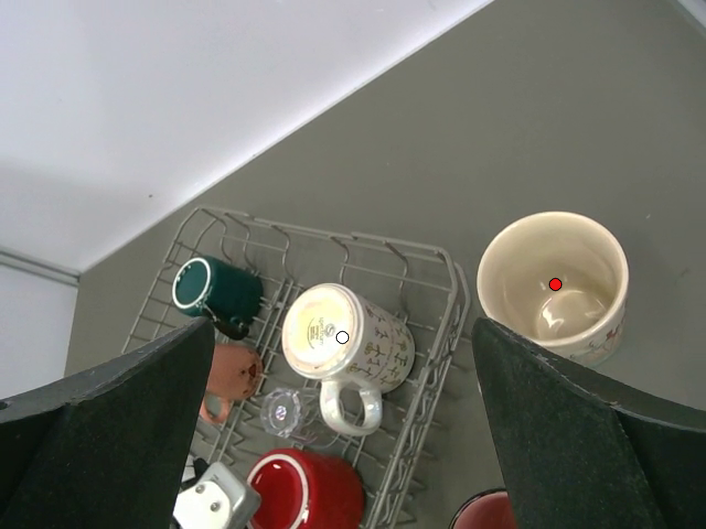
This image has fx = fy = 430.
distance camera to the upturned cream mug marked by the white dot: 37 cm
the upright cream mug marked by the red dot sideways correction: right: 19 cm
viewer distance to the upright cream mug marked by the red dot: 38 cm
